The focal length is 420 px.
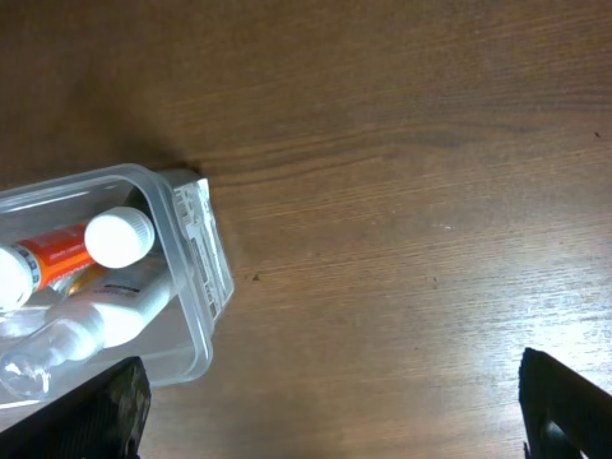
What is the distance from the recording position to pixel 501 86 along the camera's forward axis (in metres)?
0.281

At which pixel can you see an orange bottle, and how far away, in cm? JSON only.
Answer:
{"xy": [47, 260], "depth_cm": 21.5}

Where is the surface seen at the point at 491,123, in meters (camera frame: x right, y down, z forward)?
(0.131, -0.075, 0.288)

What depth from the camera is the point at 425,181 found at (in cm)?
30.3

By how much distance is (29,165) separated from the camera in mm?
336

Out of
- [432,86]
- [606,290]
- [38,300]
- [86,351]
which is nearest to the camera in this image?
[86,351]

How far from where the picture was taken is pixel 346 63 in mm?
289

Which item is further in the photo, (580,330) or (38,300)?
(38,300)

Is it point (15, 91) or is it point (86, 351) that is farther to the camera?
point (15, 91)

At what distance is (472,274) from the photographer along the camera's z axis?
1.037 ft

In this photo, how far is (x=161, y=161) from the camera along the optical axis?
0.322 meters

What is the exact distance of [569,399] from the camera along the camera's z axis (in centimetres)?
8.0

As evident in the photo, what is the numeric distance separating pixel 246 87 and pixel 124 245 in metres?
0.150

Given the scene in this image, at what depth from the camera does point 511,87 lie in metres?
0.281

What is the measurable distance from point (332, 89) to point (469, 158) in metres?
0.111

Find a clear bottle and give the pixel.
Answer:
(92, 324)

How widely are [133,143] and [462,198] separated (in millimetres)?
253

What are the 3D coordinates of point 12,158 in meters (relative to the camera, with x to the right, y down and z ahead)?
(-0.236, -0.057, 0.336)

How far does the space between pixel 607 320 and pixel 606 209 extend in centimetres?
8.9
